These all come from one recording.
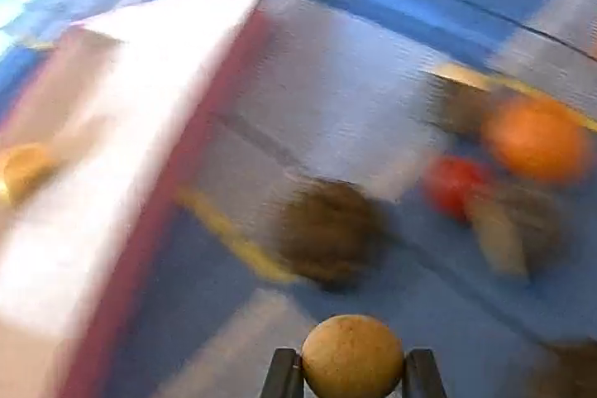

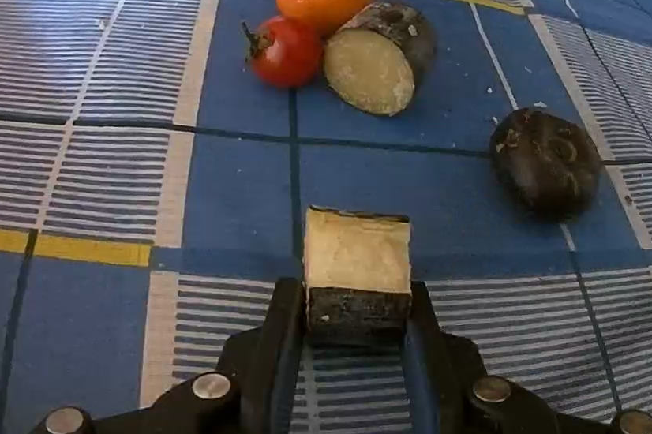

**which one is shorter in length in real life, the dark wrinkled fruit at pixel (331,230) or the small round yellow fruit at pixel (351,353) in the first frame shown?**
the small round yellow fruit

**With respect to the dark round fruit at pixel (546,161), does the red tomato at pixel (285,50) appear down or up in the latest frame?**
up

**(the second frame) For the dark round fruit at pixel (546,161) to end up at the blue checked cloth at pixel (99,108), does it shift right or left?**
left

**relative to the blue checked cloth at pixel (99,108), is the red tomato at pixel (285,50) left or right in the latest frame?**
right

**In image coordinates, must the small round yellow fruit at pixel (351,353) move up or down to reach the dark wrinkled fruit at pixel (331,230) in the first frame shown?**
up

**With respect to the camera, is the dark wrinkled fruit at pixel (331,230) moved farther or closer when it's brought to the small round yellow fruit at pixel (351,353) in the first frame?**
closer

